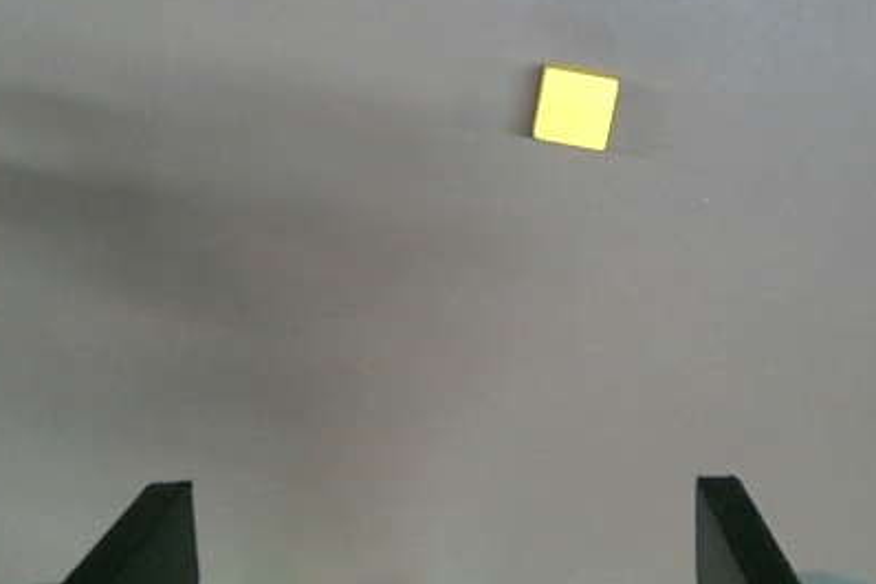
The axial distance from the jaws to the yellow block is 42 centimeters.
Viewed through the wrist-mounted camera, the yellow block is displaced vertically from the gripper's boresight by 6 centimeters up.
Aligning the TCP with the yellow block requires a shift to the right.
